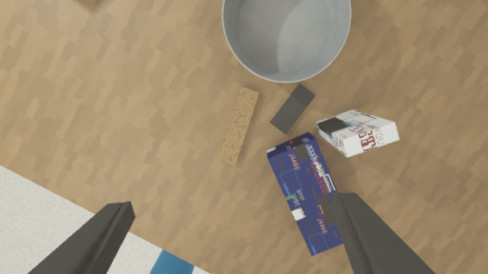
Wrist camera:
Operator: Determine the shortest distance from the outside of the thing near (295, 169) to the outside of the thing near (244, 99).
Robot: About 0.034 meters
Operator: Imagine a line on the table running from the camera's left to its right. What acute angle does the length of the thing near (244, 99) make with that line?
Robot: About 72 degrees
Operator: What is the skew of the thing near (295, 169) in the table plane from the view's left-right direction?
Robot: About 66 degrees
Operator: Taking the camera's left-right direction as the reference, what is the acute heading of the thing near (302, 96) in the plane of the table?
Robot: About 54 degrees
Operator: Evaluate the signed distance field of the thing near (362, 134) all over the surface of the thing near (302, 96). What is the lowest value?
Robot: About 0.023 meters
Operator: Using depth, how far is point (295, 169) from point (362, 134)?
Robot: About 0.110 meters
